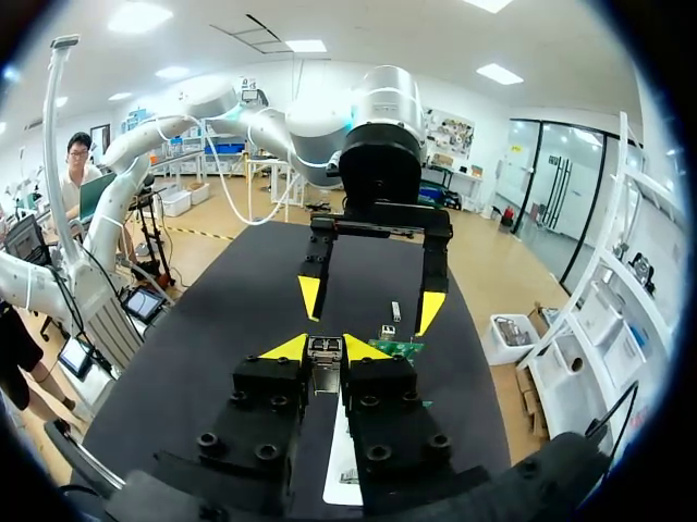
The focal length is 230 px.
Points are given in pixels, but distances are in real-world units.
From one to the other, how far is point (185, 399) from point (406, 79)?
0.59m

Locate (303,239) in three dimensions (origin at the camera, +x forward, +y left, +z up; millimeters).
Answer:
(717, 93, 40)

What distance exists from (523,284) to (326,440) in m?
2.73

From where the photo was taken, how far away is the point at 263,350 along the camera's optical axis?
1.184ft

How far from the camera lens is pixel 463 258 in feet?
7.42

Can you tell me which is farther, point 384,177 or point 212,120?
point 212,120

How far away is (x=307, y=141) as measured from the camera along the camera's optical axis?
0.31m

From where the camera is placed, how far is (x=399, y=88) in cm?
23.7

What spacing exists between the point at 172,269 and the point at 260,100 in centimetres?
321.4

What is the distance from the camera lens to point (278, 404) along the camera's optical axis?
0.06m

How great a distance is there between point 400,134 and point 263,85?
15.224ft

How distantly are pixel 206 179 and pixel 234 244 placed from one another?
4115 millimetres

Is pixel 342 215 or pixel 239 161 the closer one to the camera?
pixel 342 215

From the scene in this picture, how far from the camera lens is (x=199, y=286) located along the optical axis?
473mm

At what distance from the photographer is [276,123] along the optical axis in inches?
15.55

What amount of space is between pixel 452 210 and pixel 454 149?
3.831ft

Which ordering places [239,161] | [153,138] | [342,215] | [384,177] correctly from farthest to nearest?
[239,161], [153,138], [342,215], [384,177]

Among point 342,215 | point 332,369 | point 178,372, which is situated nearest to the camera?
point 332,369

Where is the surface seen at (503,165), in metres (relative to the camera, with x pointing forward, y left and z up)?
(3.398, -3.390, 1.730)

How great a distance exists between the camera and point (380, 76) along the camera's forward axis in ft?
0.83

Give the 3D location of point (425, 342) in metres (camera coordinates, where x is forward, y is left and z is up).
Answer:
(0.413, -0.186, -0.181)

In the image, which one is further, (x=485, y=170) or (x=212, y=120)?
(x=485, y=170)

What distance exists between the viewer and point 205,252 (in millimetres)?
1846
